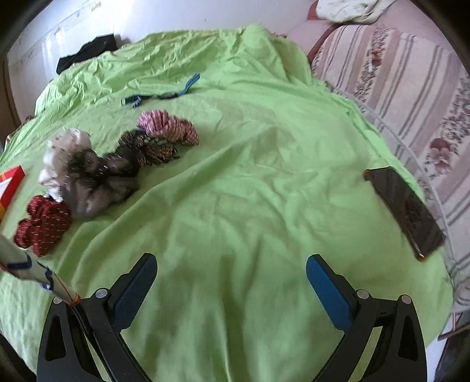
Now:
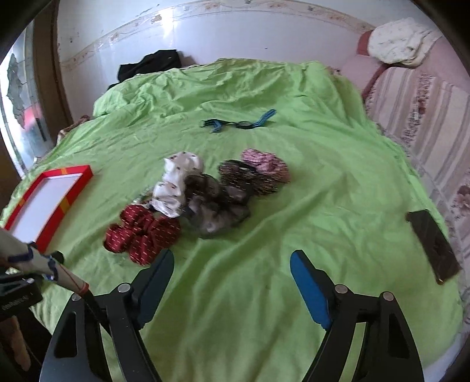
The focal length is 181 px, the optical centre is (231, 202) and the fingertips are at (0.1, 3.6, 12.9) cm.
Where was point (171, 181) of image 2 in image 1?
[49, 163]
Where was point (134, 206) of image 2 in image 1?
[35, 197]
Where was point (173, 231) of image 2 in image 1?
[62, 218]
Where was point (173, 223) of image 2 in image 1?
[62, 208]
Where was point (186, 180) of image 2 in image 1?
[65, 159]
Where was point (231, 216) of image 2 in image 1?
[109, 191]
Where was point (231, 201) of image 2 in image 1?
[104, 173]
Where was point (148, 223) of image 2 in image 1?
[44, 212]
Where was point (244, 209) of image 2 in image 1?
[128, 181]
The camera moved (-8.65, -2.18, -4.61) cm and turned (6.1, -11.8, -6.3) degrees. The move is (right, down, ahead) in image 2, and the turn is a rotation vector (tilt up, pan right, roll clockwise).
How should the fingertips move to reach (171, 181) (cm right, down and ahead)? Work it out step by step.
Same point in image 1: (49, 163)
Lens distortion: too large to triangulate
Estimated depth ~ 19.4 cm
Right of the camera ~ -6.8 cm
Down from the camera ~ -2.4 cm
From the fingertips = (right, down, depth) - fingertips = (-6.8, -2.4, 19.4) - (0.1, 3.6, 12.9) = (-6.9, -6.0, 6.5) cm
If I closed now, would that point be between the fingertips? no
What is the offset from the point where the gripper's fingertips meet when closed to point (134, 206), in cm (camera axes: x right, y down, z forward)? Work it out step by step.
Same point in image 1: (35, 197)
Lens distortion: too large to triangulate
Estimated depth ~ 22.0 cm
Right of the camera ~ -13.3 cm
Down from the camera ~ 0.5 cm
From the fingertips = (right, down, depth) - fingertips = (-13.3, 0.5, 22.0) - (0.1, 3.6, 12.9) = (-13.4, -3.1, 9.1) cm
If I closed now, would that point be between the fingertips? no
